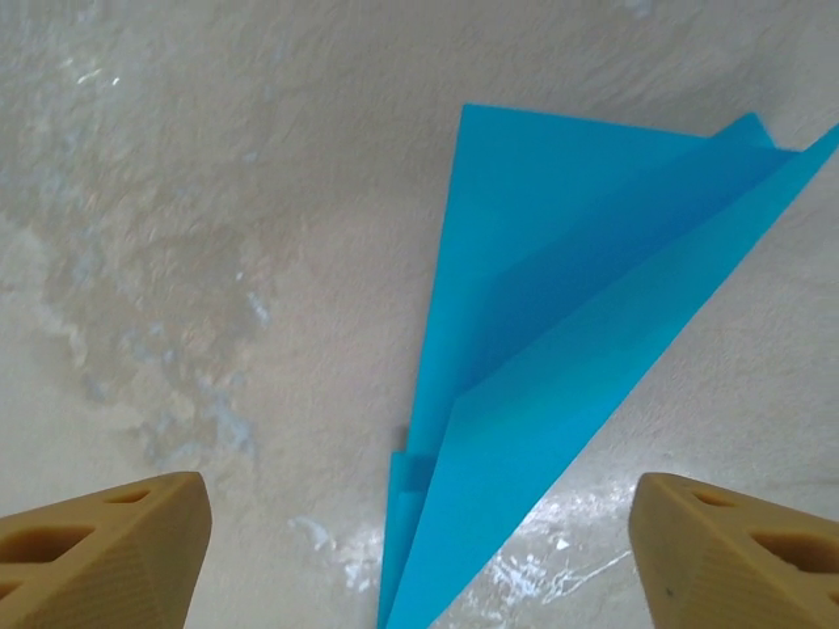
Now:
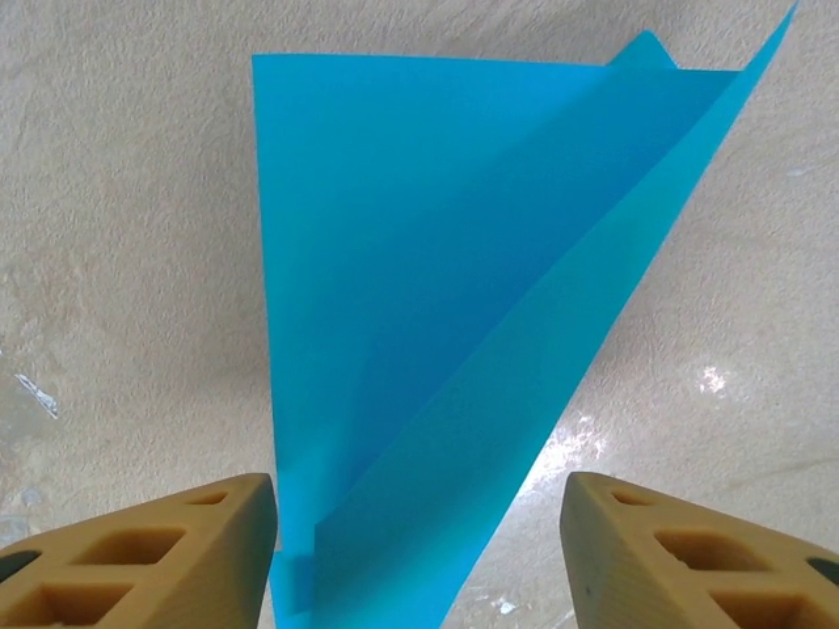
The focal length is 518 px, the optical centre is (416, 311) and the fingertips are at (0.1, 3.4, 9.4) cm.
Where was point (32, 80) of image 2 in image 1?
[305, 98]
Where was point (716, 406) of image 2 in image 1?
[766, 415]
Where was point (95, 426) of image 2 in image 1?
[289, 339]
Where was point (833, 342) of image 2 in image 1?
out of view
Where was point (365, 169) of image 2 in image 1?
[520, 188]
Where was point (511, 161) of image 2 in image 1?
[628, 197]
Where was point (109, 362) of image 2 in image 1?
[309, 295]
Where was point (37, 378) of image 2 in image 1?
[260, 297]
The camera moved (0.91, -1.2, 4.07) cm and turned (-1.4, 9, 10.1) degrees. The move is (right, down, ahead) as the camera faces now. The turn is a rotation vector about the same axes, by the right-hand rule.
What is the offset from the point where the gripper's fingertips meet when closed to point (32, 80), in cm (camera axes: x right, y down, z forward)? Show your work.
Match in image 1: (305, 98)
Lens distortion: small
Without the rotation = (305, 98) rotated by (1.4, -9, -10.1) degrees = (175, 103)
Disparity in x = 175 − 32 = 143 px
Pixels from centre = 175 − 416 = -241 px
Depth = (focal length × move right − pixels from centre × move ahead) / disparity = (518 × 0.91 − (-241) × 4.07) / 143 = (471.38 − (-980.87)) / 143 = 1452.25 / 143 = 10.2 cm
Right of the camera = (x − centre x) × depth / focal length = (32 − 416) × 10.2 / 518 = -7.6 cm
Down from the camera = (y − centre y) × depth / focal length = (80 − 311) × 10.2 / 518 = -4.5 cm
From the fingertips = (right, down, depth) − fingertips = (-7.6, -4.5, 10.2) − (0.1, 3.4, 9.4) = (-7.7, -7.9, 0.8) cm
Between the fingers? no
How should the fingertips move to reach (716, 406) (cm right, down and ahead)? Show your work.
Match in image 1: (766, 415)
Lens distortion: small
Without the rotation = (766, 415) rotated by (1.4, -9, -10.1) degrees = (668, 343)
Disparity in y = 343 − 406 = -63 px
Pixels from centre = 343 − 311 = 32 px
Depth = (focal length × move down − pixels from centre × move ahead) / disparity = (518 × (-1.2) − 32 × 4.07) / (-63) = (-621.6 − 130.24) / (-63) = -751.84 / (-63) = 11.9 cm
Right of the camera = (x − centre x) × depth / focal length = (716 − 416) × 11.9 / 518 = 6.9 cm
Down from the camera = (y − centre y) × depth / focal length = (406 − 311) × 11.9 / 518 = 2.2 cm
From the fingertips = (right, down, depth) − fingertips = (6.9, 2.2, 11.9) − (0.1, 3.4, 9.4) = (6.8, -1.2, 2.5) cm
Between the fingers? no
